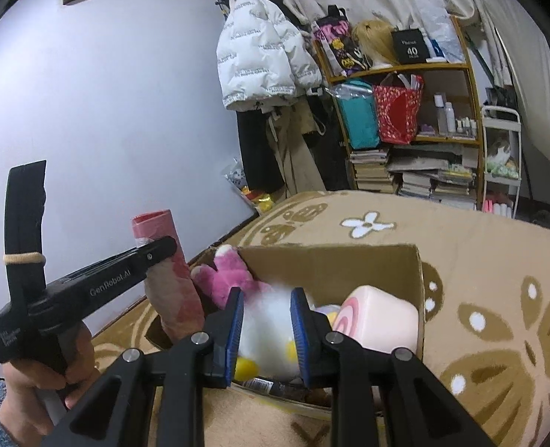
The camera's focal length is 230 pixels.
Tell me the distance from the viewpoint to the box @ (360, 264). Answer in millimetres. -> about 212 mm
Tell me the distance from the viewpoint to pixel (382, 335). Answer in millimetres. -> about 119 mm
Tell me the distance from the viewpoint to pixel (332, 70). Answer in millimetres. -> about 889 mm
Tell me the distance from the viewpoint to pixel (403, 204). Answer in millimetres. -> about 441 mm
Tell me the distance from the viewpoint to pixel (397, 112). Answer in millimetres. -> about 766 mm
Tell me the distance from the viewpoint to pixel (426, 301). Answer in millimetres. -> about 234 mm
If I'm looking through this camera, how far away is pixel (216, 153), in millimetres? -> about 1235 mm
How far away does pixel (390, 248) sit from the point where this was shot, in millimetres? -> about 188 mm
